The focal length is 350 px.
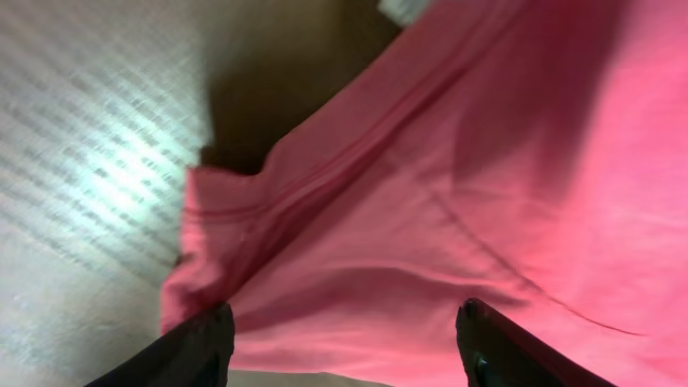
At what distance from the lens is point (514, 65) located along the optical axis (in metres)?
0.12

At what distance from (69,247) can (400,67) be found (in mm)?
122

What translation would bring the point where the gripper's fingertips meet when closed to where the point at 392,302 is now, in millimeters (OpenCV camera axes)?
(20, 10, 46)

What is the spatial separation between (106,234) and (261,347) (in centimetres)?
6.9

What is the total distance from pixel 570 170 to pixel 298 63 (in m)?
0.11

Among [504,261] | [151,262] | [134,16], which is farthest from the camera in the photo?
[504,261]

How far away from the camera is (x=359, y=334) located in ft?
0.47

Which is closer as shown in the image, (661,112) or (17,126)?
(17,126)

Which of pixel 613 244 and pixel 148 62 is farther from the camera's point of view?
pixel 613 244

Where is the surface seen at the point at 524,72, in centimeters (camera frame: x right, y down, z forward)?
(5.9, -4.1, 11.6)

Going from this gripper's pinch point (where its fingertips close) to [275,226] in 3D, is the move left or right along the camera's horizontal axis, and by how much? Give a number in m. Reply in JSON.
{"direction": "left", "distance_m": 0.023}

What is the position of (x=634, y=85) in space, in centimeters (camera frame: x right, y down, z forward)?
(10.2, -3.9, 12.3)

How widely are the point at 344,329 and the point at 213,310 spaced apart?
2.76 inches

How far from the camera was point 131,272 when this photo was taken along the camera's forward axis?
0.397 ft

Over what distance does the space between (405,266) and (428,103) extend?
6.2cm

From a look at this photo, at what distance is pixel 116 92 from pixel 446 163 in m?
0.10

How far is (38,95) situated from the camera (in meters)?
0.10

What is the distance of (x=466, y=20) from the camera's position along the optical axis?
107 millimetres

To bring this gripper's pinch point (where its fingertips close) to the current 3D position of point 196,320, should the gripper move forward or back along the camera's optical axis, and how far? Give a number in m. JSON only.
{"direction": "back", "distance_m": 0.018}

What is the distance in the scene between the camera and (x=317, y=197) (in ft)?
0.39

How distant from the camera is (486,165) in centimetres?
12.6

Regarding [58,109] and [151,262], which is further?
[151,262]

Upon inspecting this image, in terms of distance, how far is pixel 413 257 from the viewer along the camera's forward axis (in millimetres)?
136

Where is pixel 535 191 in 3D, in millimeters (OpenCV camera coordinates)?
(73, -1, 134)

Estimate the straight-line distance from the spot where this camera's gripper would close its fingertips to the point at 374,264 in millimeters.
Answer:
40

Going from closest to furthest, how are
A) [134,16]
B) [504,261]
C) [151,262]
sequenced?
[134,16] < [151,262] < [504,261]

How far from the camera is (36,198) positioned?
0.343 feet
